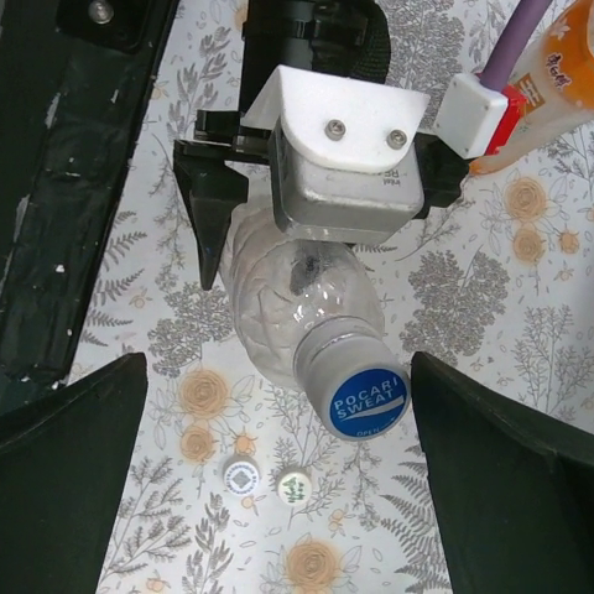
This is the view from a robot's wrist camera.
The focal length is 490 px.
* **L/R of the blue-and-white label w.r.t. gripper:** right
* **required lateral move for the white cap at pixel (353, 380):** right
* **lens-to-white cap at pixel (353, 380) distance (centimeters):** 14.1
* **the blue-and-white label camera range (centimeters):** 14.4
